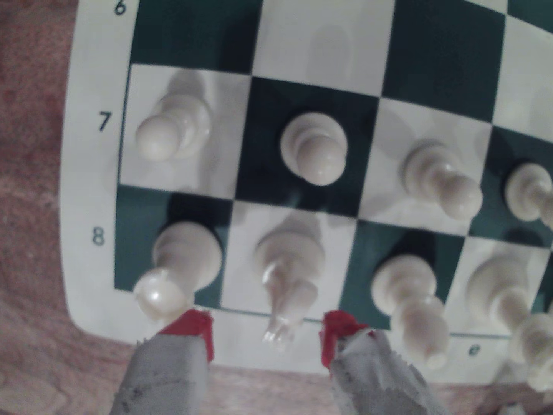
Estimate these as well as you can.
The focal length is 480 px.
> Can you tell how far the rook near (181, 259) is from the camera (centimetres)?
12.9
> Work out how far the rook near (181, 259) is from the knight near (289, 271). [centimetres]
3.0
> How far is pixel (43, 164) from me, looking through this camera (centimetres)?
14.1
